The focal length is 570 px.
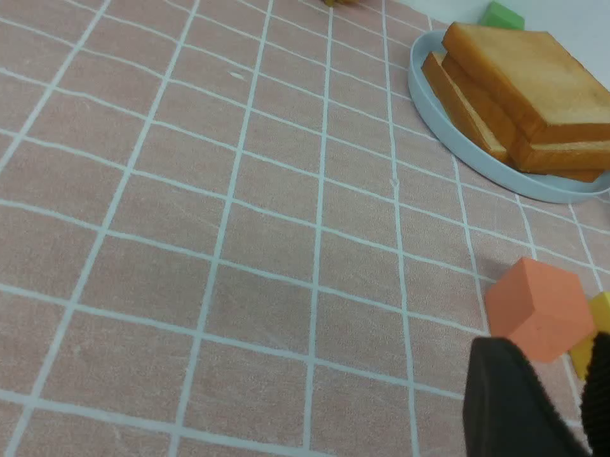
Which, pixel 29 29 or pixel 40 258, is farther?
pixel 29 29

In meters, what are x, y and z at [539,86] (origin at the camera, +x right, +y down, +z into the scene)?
(0.167, -0.101, 0.403)

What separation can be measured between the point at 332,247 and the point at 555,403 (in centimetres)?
13.6

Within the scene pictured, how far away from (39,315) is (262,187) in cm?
13.4

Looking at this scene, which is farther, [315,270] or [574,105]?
[574,105]

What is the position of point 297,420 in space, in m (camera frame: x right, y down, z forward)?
(-0.003, 0.076, 0.226)

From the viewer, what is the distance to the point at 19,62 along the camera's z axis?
31.4 cm

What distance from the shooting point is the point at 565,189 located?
0.420 m

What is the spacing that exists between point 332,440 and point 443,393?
64 mm

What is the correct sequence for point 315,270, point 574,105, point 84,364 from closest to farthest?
point 84,364 < point 315,270 < point 574,105

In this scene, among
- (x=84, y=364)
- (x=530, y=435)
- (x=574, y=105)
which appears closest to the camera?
(x=530, y=435)

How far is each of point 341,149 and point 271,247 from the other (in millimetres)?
110

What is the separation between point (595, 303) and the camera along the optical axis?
0.304 m

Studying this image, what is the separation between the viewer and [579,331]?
10.78 inches

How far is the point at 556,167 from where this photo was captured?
0.396 m

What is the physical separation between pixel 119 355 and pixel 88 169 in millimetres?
102

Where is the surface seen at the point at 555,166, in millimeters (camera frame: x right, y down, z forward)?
(174, -43, 395)

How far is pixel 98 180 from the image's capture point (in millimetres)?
278

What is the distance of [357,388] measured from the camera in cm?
24.7

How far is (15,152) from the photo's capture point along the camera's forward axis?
0.895ft

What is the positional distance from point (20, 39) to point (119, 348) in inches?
7.94

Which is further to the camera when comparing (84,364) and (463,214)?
(463,214)

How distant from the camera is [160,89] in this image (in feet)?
1.124
